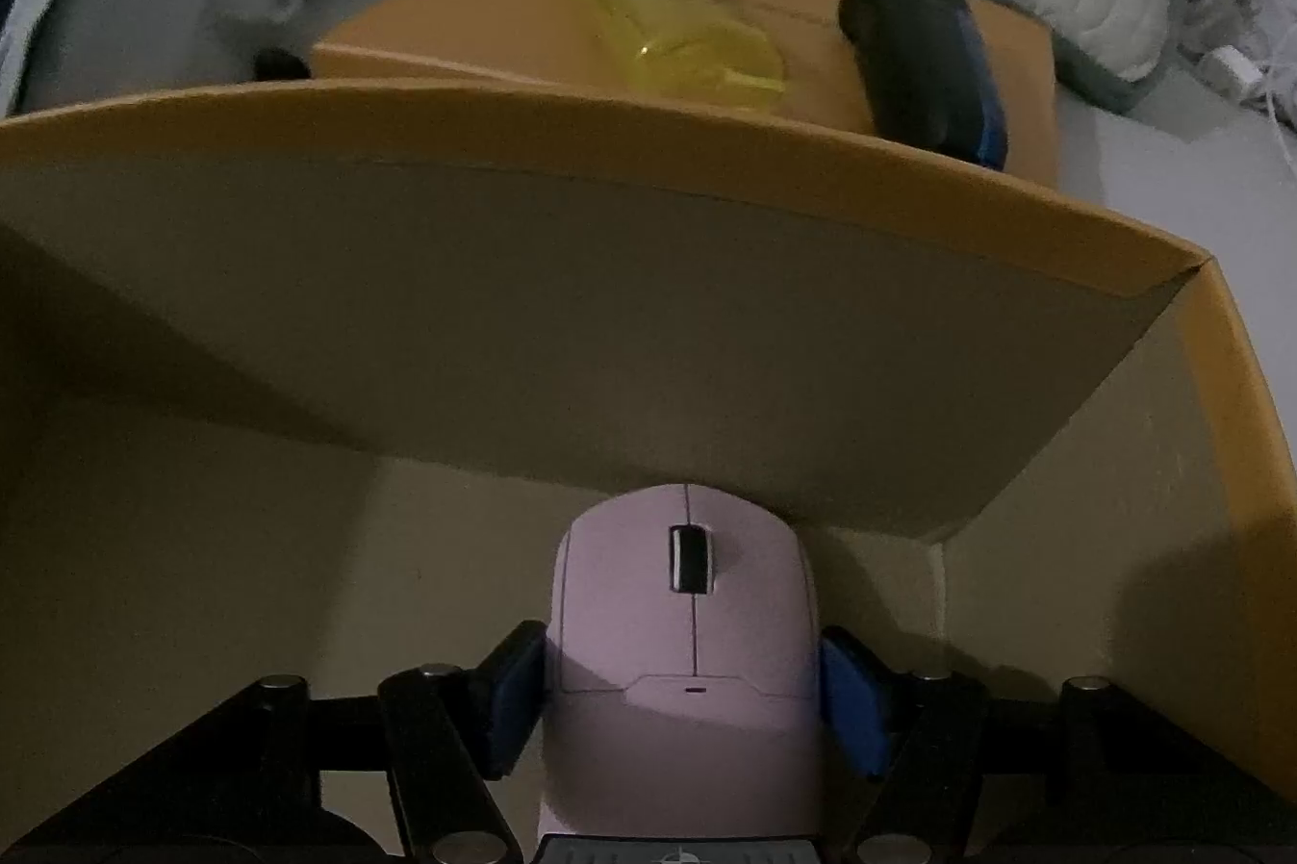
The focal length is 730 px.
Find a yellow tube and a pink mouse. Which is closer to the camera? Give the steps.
Yellow tube: at (673, 15), depth ~ 17.6 cm
Pink mouse: at (682, 641), depth ~ 11.6 cm
Depths: 11.6 < 17.6
Closer: pink mouse
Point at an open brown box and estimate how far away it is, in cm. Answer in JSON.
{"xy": [596, 285], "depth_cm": 11.4}
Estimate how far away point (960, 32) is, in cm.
18.1
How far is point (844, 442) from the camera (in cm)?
14.5
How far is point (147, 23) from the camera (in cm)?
19.4
